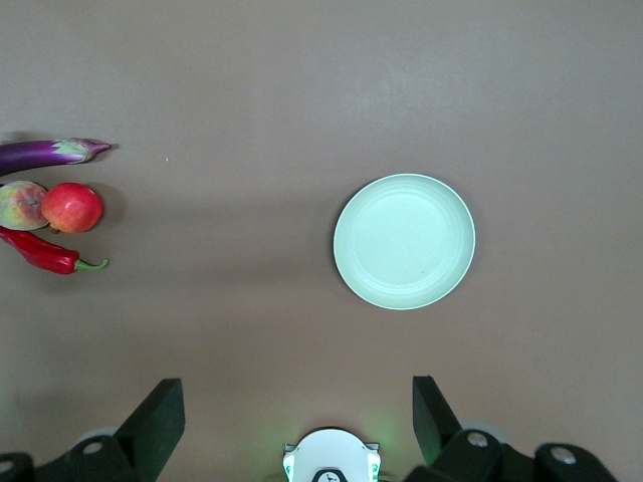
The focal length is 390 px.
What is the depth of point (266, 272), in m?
0.665
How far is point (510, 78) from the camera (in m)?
0.573
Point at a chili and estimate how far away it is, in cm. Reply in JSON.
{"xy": [45, 255], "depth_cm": 63.3}
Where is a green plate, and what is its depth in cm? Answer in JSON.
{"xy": [405, 231], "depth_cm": 63.4}
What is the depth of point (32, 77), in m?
0.593
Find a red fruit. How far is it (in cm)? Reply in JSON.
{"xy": [72, 208], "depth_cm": 58.1}
